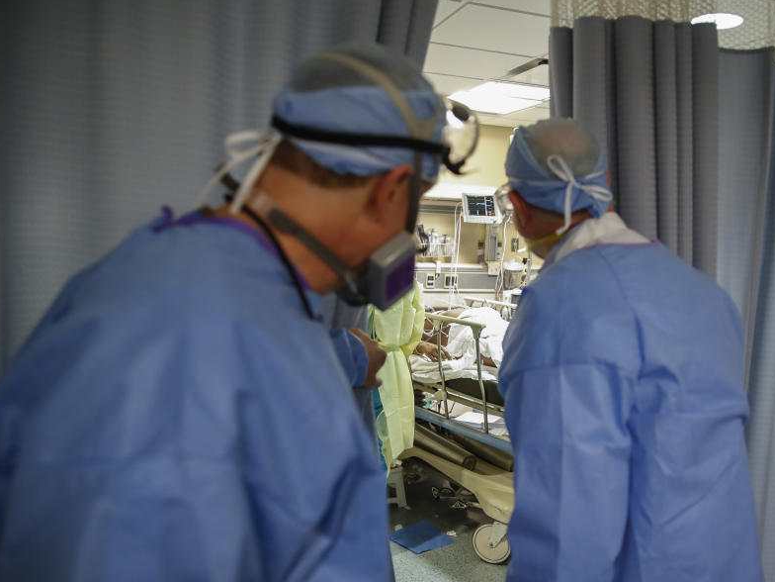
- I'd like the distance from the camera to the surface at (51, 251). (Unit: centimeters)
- 112 centimeters
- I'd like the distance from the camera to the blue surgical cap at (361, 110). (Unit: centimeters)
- 85 centimeters
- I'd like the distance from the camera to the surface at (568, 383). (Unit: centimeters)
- 116 centimeters
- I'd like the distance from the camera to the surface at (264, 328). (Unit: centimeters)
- 79 centimeters
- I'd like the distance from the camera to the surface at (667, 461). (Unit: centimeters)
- 118 centimeters
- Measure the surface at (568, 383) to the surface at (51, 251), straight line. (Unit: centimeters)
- 79 centimeters
